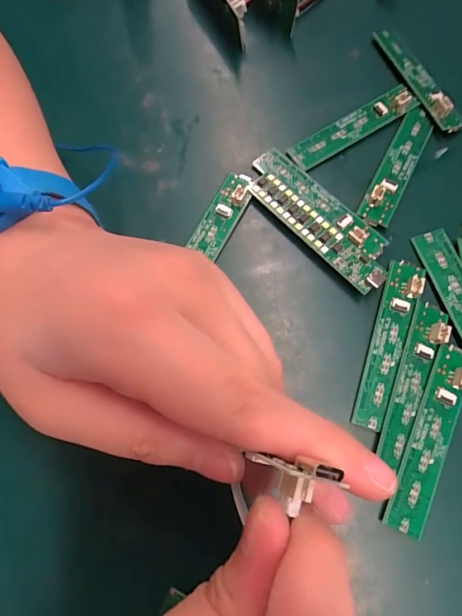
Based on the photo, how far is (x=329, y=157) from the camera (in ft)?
0.708

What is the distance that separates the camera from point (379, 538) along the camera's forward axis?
160 mm

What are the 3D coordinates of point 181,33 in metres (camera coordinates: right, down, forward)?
(-0.033, -0.184, 0.256)

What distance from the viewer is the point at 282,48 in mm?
245

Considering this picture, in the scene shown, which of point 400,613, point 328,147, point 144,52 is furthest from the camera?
point 144,52

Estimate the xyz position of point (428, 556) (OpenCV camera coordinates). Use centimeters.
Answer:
(8.2, 10.3, 15.9)

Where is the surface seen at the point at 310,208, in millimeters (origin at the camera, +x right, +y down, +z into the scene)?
(42, -52, 201)

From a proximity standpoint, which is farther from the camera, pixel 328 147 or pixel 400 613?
pixel 328 147

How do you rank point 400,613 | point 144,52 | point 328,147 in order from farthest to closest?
point 144,52, point 328,147, point 400,613

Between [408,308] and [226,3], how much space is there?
0.674ft

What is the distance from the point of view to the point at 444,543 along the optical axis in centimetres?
16.0

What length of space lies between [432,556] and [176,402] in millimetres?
144

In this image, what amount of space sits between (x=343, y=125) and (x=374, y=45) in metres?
0.080

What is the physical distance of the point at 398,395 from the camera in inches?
6.82

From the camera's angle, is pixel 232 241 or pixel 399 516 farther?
pixel 232 241

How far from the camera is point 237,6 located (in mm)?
229

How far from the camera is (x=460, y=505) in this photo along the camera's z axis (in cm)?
16.5

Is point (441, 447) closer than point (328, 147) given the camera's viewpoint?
Yes

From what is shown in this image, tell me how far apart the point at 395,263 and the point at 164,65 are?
0.188m

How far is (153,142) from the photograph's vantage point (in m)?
0.219

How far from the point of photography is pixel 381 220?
0.200 m

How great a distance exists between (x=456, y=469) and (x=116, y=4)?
1.126ft

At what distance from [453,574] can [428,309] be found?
11.2 centimetres
